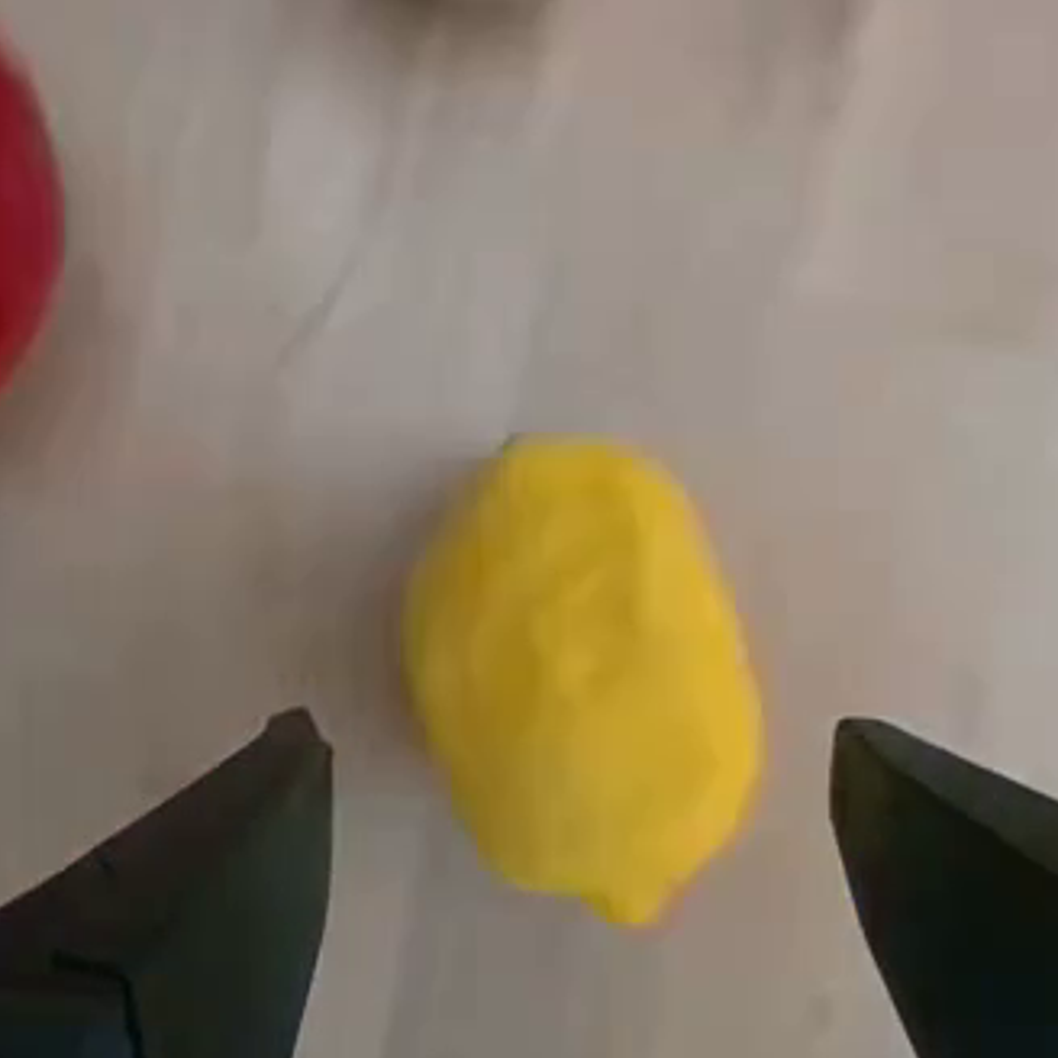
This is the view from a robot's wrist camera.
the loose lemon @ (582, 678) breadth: 4.6 centimeters
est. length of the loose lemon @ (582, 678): 6.6 centimeters
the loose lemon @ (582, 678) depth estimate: 13.5 centimeters
